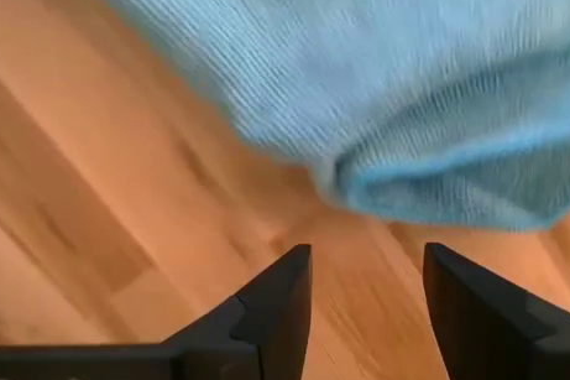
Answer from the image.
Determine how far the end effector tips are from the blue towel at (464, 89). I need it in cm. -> About 7 cm
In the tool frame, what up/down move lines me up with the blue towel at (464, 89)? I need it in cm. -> Up 4 cm
